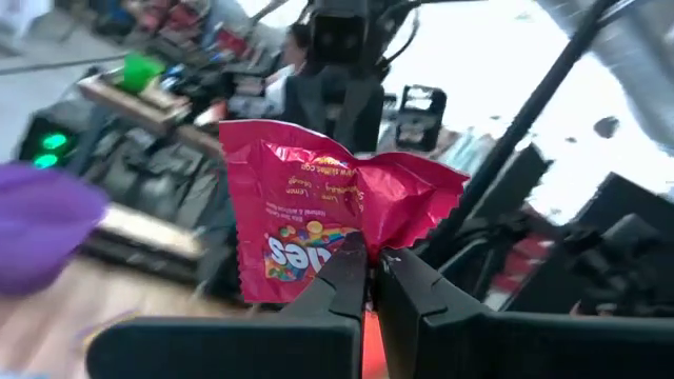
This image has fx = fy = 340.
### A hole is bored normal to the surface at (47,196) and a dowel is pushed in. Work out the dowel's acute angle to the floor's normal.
approximately 78 degrees

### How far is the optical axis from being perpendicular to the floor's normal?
approximately 12 degrees

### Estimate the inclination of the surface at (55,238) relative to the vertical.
approximately 5 degrees

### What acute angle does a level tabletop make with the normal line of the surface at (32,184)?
approximately 13 degrees

